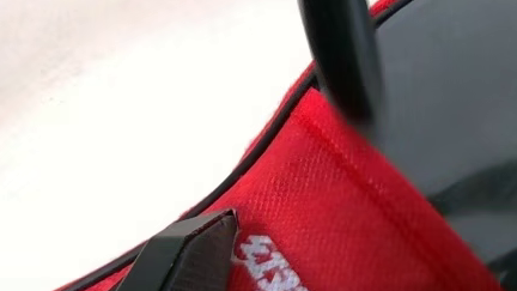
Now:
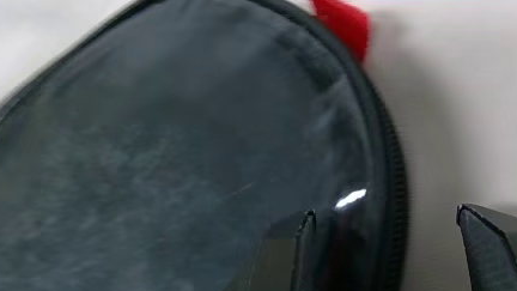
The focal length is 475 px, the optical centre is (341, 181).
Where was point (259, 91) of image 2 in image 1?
out of view
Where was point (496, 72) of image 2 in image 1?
out of view
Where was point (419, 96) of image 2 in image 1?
out of view
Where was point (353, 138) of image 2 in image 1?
out of view
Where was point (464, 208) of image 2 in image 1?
on the gripper
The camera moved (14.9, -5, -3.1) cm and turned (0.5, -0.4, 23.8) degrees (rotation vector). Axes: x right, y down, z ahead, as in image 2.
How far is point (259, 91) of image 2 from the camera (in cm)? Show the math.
Same point in image 1: out of view, so can't triangulate
Estimated depth ≈ 12.3 cm
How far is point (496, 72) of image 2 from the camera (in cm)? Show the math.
Same point in image 1: out of view, so can't triangulate
Estimated depth ≈ 12.8 cm
